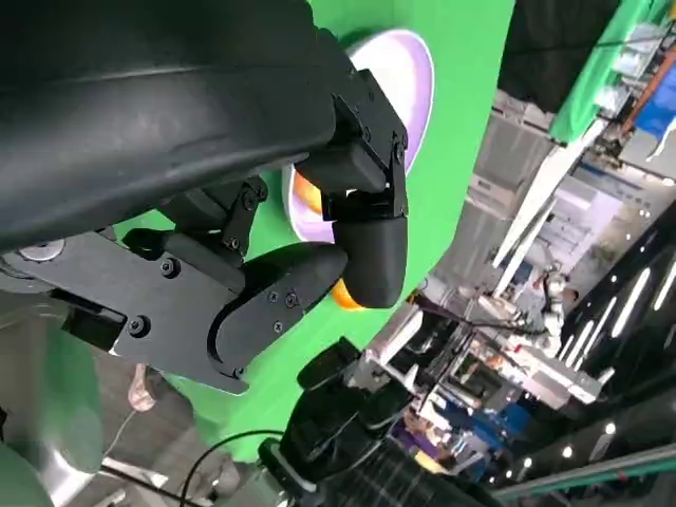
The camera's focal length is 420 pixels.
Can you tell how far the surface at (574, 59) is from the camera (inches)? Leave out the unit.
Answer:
38.5
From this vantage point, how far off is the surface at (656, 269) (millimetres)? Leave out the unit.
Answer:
3631
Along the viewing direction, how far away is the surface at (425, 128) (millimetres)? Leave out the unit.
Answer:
423
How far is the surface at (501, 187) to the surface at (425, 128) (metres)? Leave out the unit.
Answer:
1.214
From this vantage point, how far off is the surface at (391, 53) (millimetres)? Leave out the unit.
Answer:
337
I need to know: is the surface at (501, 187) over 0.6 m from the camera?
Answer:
yes
